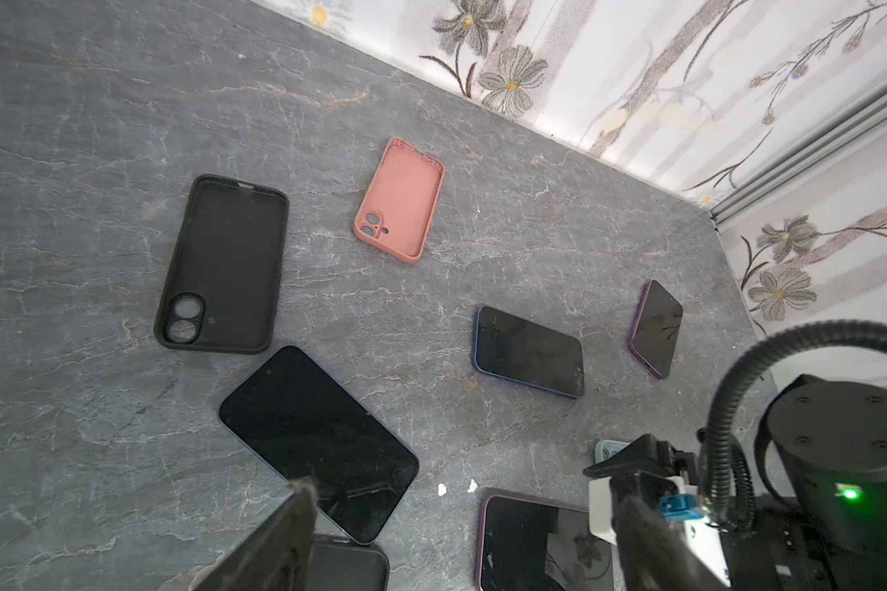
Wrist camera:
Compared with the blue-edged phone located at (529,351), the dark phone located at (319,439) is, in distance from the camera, closer.
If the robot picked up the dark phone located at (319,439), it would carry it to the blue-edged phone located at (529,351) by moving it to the right in the frame.
